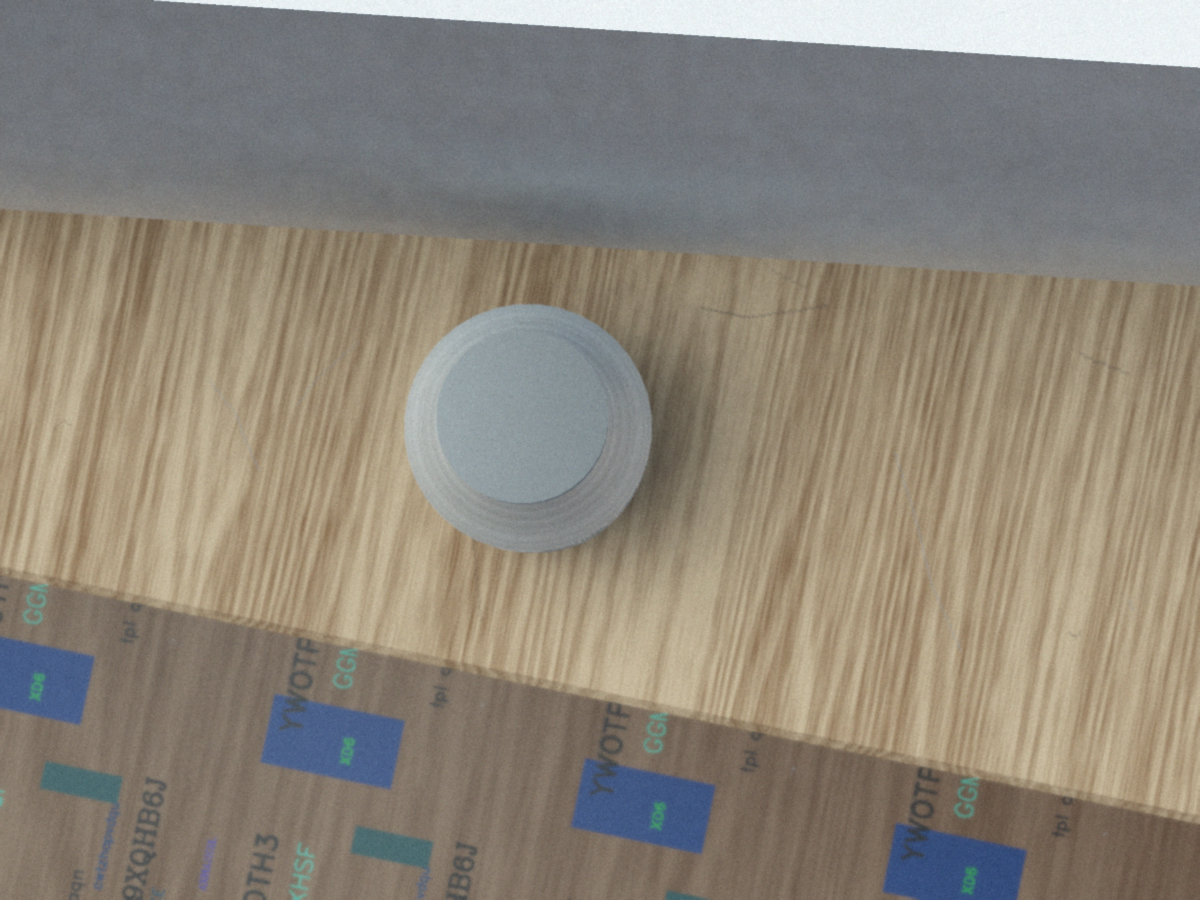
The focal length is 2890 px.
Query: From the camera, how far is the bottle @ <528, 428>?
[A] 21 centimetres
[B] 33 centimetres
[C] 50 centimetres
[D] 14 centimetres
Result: [C] 50 centimetres
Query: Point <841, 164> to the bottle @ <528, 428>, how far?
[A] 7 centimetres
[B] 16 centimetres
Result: [A] 7 centimetres
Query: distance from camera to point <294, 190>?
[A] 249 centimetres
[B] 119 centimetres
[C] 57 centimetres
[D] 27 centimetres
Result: [C] 57 centimetres
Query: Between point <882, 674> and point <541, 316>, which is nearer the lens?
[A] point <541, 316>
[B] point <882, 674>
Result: [A] point <541, 316>
